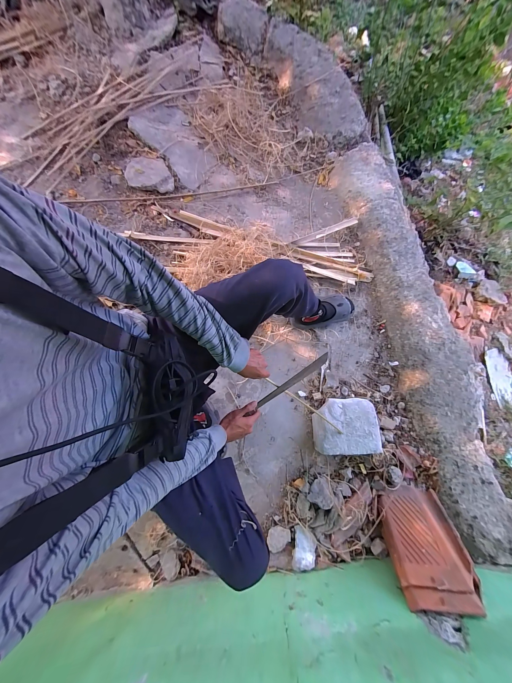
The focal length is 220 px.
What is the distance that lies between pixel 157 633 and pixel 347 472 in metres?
0.729

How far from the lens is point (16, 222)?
0.235 meters

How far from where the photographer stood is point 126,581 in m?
0.750

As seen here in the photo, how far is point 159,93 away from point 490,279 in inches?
94.38

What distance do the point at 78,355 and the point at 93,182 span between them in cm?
125.1

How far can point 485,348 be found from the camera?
1.485 meters

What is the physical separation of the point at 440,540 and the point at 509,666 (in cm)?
23.1

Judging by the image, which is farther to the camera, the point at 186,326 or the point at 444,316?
the point at 444,316

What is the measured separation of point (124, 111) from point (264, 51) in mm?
974

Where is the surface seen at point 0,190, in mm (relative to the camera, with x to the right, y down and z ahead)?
(-261, -154, 228)

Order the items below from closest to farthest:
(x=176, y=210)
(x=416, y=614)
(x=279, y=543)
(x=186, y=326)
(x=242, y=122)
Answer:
1. (x=186, y=326)
2. (x=416, y=614)
3. (x=279, y=543)
4. (x=176, y=210)
5. (x=242, y=122)

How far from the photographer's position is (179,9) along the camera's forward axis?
4.224 ft

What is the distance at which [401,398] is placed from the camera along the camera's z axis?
971 mm

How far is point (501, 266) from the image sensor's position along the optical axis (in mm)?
1643

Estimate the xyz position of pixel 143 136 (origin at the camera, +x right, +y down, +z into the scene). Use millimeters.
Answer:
(-572, -1040, 1134)

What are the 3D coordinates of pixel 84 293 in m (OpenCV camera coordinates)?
(-0.296, -0.083, 0.386)

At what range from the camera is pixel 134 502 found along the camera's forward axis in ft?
1.335

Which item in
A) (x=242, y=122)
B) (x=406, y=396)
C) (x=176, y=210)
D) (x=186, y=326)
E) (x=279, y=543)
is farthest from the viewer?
(x=242, y=122)

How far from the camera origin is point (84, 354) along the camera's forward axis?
349 millimetres

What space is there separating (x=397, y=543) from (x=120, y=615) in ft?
2.870

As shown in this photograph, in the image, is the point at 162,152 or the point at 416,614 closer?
the point at 416,614

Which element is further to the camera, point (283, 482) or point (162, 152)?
point (162, 152)

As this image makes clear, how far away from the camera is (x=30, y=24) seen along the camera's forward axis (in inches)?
51.68
